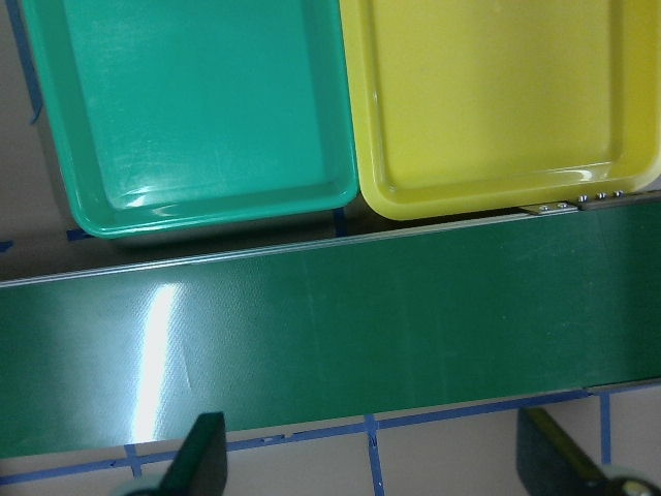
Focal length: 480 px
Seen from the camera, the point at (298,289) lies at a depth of 15.0 inches.
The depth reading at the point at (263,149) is 16.6 inches.
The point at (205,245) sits 17.4 inches from the camera.
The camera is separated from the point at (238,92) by 16.2 inches.
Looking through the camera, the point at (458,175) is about 16.9 inches away.
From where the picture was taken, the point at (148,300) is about 15.0 inches away.
